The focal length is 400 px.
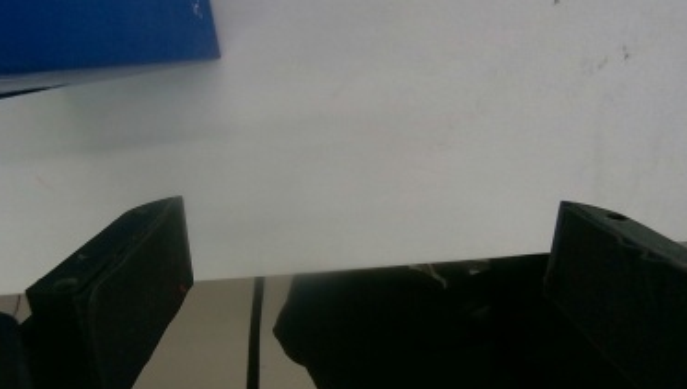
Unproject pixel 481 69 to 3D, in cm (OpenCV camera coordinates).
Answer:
(7.8, -7.1, 22.7)

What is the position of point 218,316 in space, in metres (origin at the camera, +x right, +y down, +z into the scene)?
(-0.311, 0.301, 0.982)

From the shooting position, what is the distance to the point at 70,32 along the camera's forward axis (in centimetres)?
9.2

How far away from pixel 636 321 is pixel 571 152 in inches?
7.88

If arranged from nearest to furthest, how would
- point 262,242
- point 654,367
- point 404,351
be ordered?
point 654,367 < point 262,242 < point 404,351

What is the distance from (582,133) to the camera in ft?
0.80

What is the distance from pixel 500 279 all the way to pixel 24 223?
0.51m

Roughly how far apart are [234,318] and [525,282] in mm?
716

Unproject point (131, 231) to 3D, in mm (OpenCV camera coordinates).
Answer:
(-40, 7, 73)

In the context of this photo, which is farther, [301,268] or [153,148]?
[301,268]

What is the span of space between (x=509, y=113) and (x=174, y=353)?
1.06 meters

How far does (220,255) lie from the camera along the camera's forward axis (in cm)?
26.2

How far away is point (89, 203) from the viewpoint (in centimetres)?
24.7

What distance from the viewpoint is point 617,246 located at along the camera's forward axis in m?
0.07

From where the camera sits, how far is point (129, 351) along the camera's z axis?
67mm

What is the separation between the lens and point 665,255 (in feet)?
0.22

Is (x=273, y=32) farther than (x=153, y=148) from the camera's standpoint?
No

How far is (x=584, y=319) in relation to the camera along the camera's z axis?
0.09m

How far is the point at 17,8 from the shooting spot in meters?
0.08

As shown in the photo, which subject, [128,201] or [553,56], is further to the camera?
[128,201]

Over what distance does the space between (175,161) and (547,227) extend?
239 millimetres

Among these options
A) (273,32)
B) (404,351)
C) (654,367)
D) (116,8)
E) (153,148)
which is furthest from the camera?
(404,351)
